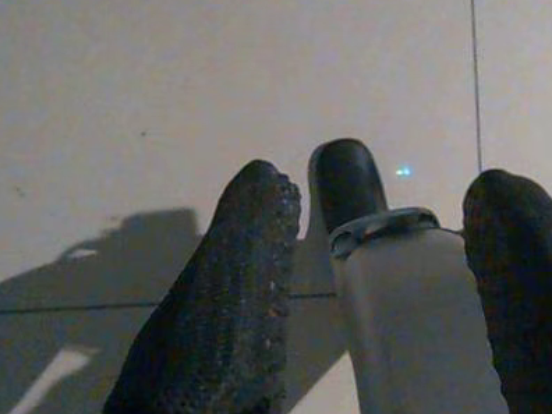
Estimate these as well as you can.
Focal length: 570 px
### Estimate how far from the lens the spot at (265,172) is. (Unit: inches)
3.8 in

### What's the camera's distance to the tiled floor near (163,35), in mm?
600 mm

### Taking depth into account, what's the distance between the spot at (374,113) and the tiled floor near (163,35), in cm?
23.9 cm

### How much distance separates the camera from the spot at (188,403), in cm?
6.1 cm

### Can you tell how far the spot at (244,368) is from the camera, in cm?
6.4 cm

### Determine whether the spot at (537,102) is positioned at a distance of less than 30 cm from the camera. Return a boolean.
false

